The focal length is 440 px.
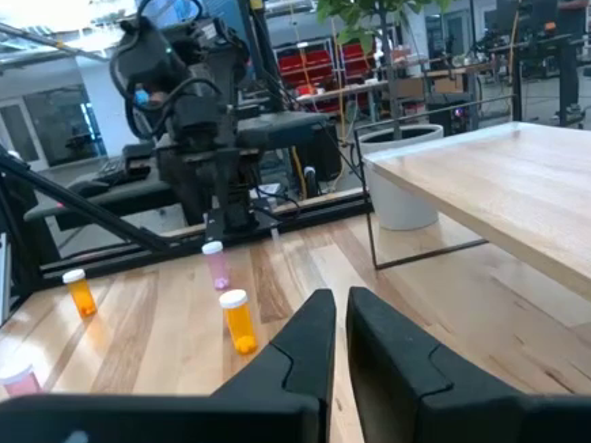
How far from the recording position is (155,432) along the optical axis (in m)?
0.034

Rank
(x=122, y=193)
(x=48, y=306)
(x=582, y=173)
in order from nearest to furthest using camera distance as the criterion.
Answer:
1. (x=582, y=173)
2. (x=48, y=306)
3. (x=122, y=193)

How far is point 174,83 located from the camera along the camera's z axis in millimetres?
557

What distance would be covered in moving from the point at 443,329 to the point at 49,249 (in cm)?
70.8

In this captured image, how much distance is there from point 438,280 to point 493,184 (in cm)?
20.8

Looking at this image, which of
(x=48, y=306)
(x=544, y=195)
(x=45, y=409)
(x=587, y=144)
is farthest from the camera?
(x=48, y=306)

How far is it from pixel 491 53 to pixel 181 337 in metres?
3.656

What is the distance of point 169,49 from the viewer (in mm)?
537

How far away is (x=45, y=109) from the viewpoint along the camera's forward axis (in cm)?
390.2

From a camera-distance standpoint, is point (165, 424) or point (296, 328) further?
point (296, 328)

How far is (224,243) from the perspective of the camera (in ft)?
2.487

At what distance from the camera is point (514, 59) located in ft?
11.082

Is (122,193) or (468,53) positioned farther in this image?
(468,53)

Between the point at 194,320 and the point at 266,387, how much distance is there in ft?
1.631

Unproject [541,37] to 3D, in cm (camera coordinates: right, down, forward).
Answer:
(191.1, -142.9, 340.1)

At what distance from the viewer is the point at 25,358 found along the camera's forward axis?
0.521m

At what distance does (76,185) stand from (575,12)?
12.721 ft

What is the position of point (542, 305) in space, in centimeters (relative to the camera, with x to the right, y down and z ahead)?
(24.0, 8.1, 42.0)

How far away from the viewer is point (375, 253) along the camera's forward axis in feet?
2.021

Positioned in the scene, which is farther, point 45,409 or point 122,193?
point 122,193

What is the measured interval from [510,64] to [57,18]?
12.253ft

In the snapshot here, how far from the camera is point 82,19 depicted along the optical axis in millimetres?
3776

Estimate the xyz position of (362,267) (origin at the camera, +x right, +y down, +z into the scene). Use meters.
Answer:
(0.089, 0.061, 0.582)
